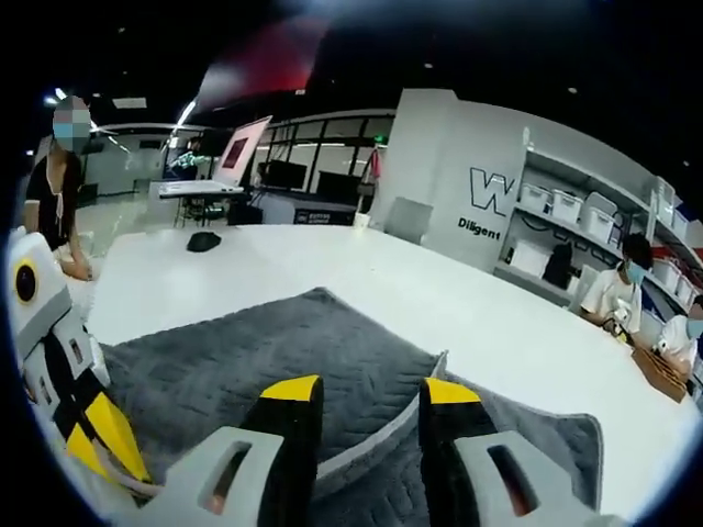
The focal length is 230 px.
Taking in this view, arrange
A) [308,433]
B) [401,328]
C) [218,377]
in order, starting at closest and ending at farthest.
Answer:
[308,433], [218,377], [401,328]

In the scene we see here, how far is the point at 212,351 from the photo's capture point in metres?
0.184

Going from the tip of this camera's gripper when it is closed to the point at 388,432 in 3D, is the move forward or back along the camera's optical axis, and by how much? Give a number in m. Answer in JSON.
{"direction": "forward", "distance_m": 0.030}

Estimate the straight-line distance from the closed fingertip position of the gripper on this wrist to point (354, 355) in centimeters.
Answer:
12.5

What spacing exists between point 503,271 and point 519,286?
257 millimetres

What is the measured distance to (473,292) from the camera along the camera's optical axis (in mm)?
610

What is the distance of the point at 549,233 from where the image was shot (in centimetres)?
187.5

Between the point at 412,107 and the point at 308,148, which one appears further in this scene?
the point at 308,148

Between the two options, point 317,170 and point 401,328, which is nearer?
point 401,328

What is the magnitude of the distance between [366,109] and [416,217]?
2.572 meters

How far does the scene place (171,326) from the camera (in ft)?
0.655

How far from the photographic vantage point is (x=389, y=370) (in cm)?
23.3

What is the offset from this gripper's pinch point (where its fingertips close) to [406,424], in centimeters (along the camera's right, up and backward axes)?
(2.6, -7.6, -4.1)

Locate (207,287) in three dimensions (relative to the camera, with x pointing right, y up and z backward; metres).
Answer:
(-0.245, -0.021, -0.301)

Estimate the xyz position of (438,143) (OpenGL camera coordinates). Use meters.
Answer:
(0.857, 1.506, -2.268)

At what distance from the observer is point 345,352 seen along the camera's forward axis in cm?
24.5

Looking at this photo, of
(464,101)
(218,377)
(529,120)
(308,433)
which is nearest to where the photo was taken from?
(308,433)

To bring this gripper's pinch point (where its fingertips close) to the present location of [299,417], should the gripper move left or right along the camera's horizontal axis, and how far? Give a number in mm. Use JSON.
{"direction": "left", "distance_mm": 34}

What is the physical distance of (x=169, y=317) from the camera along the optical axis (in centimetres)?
21.0

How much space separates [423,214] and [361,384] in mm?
2410

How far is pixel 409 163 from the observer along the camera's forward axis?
2498mm

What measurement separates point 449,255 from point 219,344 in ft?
8.915

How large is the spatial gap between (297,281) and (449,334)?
28.0 centimetres

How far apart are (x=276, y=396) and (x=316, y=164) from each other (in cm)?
483.3

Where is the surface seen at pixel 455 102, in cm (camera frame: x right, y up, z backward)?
(112.9, 213.2, -213.4)

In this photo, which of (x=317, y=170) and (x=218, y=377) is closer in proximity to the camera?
(x=218, y=377)

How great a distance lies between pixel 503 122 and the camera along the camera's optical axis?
193.9 centimetres
